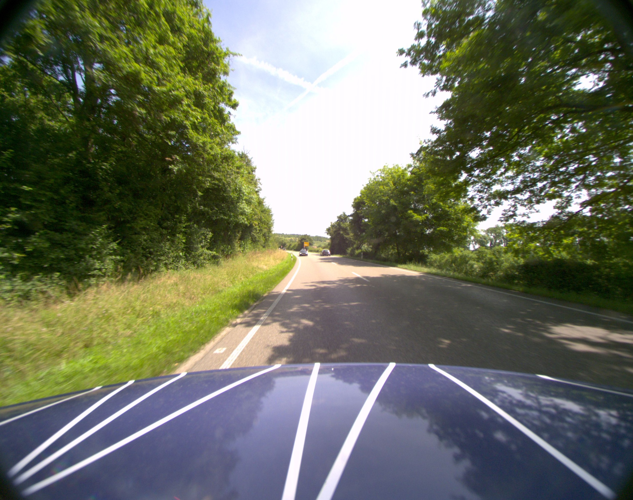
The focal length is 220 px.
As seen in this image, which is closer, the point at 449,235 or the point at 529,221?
the point at 529,221

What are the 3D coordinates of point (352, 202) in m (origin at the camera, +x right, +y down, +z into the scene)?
(5.34, -7.66, 34.27)

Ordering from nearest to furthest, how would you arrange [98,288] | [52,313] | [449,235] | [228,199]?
1. [52,313]
2. [98,288]
3. [228,199]
4. [449,235]

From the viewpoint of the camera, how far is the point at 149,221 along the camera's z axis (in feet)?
29.8

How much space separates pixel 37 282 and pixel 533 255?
17.3m

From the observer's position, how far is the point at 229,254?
16.4 m

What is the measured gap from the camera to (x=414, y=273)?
1391 centimetres

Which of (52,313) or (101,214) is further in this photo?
(101,214)

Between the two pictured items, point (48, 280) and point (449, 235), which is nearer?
point (48, 280)

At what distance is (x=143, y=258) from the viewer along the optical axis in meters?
8.62

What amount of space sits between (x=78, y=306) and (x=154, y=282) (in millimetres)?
3876

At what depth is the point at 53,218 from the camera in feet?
18.6

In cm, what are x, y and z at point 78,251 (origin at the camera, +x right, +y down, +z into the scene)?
(-629, -4, 583)

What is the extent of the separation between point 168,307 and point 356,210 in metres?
28.3

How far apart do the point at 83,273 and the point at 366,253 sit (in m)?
34.0

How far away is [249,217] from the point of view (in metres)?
16.7

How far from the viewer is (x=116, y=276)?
730 centimetres

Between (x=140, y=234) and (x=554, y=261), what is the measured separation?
1813 cm

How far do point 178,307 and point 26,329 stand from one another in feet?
9.01

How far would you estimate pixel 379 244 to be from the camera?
33.9 m

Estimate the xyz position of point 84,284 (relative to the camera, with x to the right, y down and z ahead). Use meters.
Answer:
(-6.51, 0.88, 6.21)

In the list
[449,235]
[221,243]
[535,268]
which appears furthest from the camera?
[449,235]

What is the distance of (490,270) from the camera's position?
117 ft
